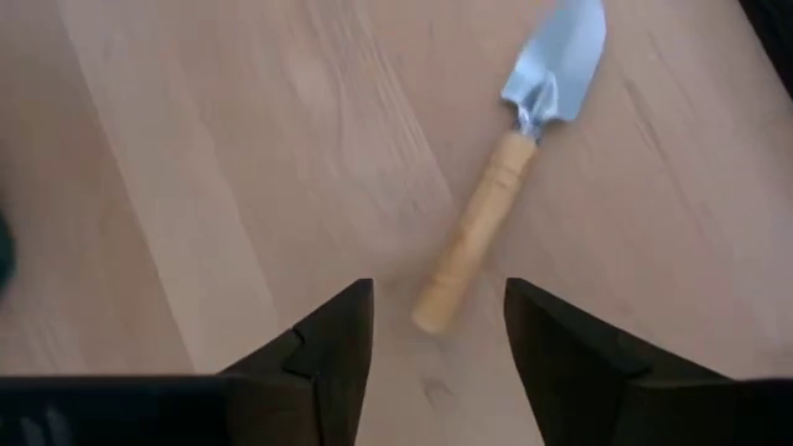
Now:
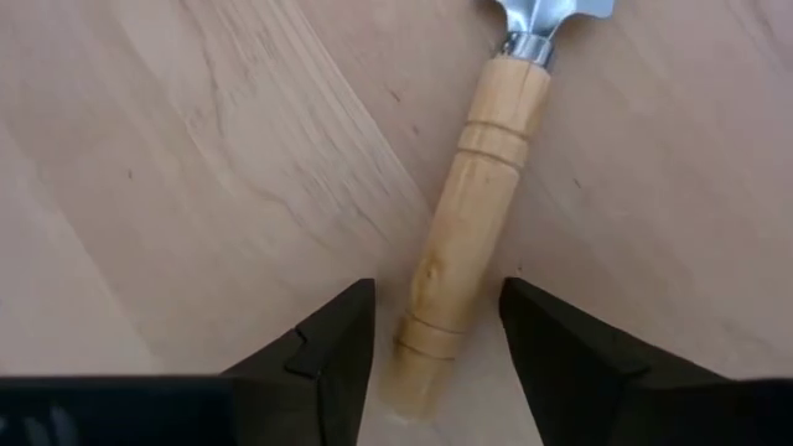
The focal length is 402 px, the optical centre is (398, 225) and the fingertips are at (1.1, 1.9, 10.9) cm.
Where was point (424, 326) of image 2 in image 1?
[447, 275]
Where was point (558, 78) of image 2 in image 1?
[543, 151]
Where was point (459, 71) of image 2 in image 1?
[485, 135]
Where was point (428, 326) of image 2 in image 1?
[450, 273]
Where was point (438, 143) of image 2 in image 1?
[468, 171]
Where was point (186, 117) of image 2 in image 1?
[323, 138]
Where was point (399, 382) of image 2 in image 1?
[431, 301]
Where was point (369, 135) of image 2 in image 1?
[428, 161]
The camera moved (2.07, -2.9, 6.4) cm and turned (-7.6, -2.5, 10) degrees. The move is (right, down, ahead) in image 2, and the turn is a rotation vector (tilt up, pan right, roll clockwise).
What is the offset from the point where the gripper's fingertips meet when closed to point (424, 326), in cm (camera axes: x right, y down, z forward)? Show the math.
In image 1: (447, 275)
Lens distortion: small
Without the rotation = (447, 275) rotated by (7.6, 2.5, -10) degrees = (468, 211)
Parallax in y = 211 - 326 = -115 px
Pixels from centre = 211 - 225 = -14 px
Depth = (focal length × move down - pixels from centre × move ahead) / parallax = (402 × (-2.9) - (-14) × 6.4) / (-115) = (-1165.8 - (-89.6)) / (-115) = -1076.2 / (-115) = 9.4 cm
Right of the camera = (x - centre x) × depth / focal length = (424 - 398) × 9.4 / 402 = 0.6 cm
Down from the camera = (y - centre y) × depth / focal length = (326 - 225) × 9.4 / 402 = 2.4 cm
From the fingertips = (right, down, depth) - fingertips = (0.6, 2.4, 9.4) - (1.1, 1.9, 10.9) = (-0.5, 0.5, -1.5) cm
Would closing now pinch that exact spot? yes
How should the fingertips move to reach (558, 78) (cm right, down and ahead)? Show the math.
In image 1: (543, 151)
Lens distortion: small, but the shift is too small to rely on once the turn is undone
Depth ≈ 9.6 cm
Right of the camera = (x - centre x) × depth / focal length = (558 - 398) × 9.6 / 402 = 3.8 cm
Down from the camera = (y - centre y) × depth / focal length = (78 - 225) × 9.6 / 402 = -3.5 cm
From the fingertips = (right, down, depth) - fingertips = (3.8, -3.5, 9.6) - (1.1, 1.9, 10.9) = (2.7, -5.4, -1.3) cm
Would closing now pinch that exact spot? no
